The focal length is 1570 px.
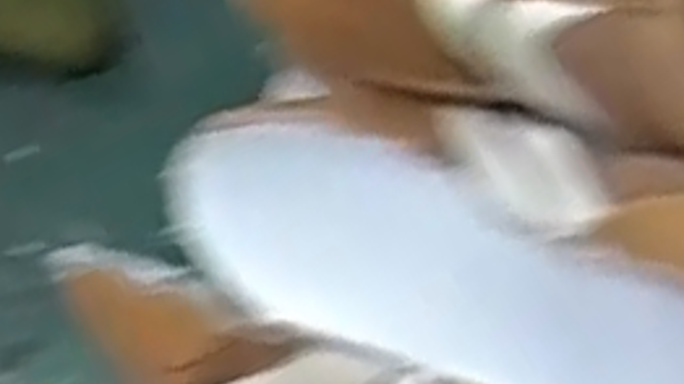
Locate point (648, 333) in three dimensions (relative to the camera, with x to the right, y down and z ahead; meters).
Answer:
(0.089, 0.041, 0.470)

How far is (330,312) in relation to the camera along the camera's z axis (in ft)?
1.813

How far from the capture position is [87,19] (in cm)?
79.1

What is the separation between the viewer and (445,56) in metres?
0.510

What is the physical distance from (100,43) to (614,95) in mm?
373

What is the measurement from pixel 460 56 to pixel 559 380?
4.20 inches

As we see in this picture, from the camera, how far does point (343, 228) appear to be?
0.540 m

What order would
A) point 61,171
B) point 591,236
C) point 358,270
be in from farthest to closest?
point 61,171, point 358,270, point 591,236

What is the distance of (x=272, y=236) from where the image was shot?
555mm

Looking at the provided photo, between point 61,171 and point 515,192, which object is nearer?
point 515,192

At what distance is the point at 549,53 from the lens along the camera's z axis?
497 mm

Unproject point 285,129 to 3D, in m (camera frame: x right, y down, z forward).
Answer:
(-0.019, -0.022, 0.545)

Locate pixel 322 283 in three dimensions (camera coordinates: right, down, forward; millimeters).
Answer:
(-7, 32, 550)

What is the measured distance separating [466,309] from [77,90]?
1.182ft

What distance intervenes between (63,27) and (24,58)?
0.129 feet

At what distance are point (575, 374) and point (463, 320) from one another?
0.043 meters

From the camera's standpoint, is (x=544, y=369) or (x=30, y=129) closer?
(x=544, y=369)

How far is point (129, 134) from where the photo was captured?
0.789 metres

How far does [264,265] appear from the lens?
0.559 m

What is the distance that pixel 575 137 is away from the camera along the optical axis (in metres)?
0.501

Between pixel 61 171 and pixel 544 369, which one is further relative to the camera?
pixel 61 171

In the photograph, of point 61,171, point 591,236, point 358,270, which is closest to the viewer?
point 591,236

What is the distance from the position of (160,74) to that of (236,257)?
0.280 metres
